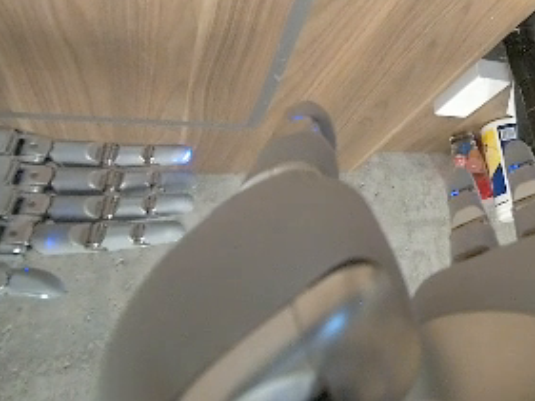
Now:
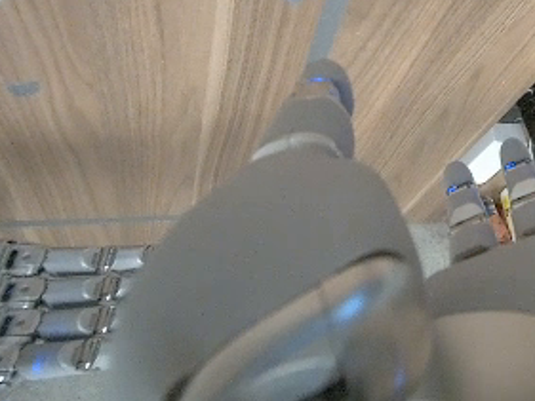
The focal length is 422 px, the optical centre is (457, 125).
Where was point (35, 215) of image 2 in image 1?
[30, 108]
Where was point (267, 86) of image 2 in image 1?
[263, 0]
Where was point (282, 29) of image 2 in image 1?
out of view
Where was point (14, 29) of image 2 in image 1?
out of view
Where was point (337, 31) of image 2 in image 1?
out of view
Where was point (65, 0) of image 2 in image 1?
out of view
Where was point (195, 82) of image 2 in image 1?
out of view
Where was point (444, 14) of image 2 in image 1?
out of view
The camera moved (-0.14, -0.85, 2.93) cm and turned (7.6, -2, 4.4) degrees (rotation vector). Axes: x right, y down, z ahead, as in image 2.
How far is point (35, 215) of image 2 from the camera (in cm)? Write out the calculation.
In image 1: (30, 108)
Lens distortion: small, but non-square pixels can throw off triangulation
Estimated depth ~ 49.4 cm
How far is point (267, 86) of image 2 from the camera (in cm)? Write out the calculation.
In image 1: (263, 0)
Lens distortion: small, but non-square pixels can throw off triangulation
Estimated depth ~ 40.9 cm
